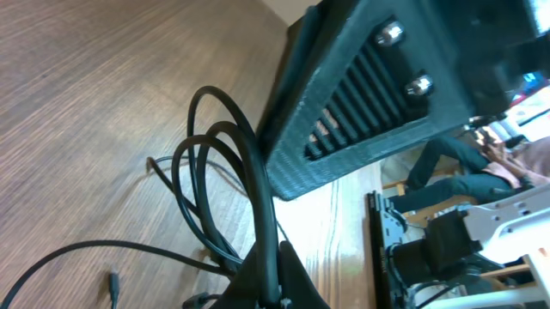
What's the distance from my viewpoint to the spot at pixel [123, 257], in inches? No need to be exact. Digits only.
10
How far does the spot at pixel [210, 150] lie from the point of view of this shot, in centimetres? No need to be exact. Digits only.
37
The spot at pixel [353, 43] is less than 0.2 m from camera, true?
Yes
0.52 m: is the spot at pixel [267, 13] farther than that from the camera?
Yes
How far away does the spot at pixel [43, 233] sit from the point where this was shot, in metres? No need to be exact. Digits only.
0.22
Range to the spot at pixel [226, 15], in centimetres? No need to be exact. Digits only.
56
